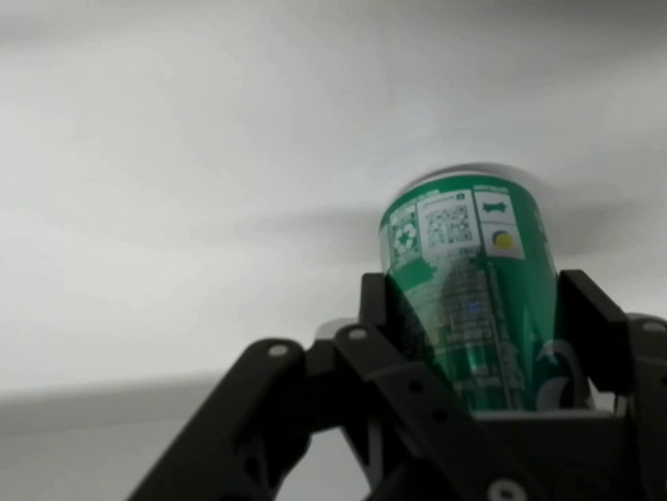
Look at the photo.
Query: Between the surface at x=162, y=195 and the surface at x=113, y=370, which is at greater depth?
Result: the surface at x=113, y=370
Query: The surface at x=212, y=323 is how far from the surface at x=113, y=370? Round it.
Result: 8 centimetres
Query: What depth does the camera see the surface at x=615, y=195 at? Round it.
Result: 17 centimetres
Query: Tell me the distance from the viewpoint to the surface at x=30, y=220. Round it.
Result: 19 centimetres
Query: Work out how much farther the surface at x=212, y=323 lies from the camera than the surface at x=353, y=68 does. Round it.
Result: 11 centimetres
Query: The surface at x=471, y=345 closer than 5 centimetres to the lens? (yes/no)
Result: no
